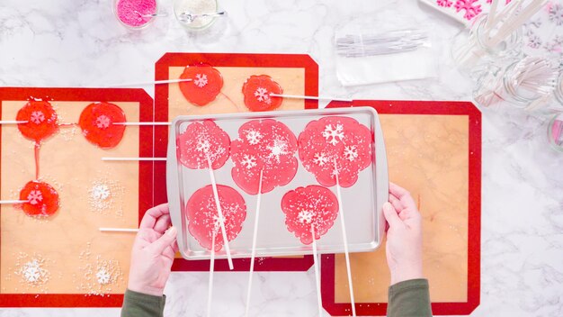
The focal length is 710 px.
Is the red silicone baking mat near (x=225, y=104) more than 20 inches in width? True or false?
False
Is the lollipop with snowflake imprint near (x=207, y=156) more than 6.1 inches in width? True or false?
False
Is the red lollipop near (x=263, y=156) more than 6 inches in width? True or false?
False
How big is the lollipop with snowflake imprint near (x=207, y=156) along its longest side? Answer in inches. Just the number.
9.7
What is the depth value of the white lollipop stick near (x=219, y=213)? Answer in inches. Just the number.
44.7
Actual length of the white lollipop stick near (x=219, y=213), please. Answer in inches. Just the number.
7.3
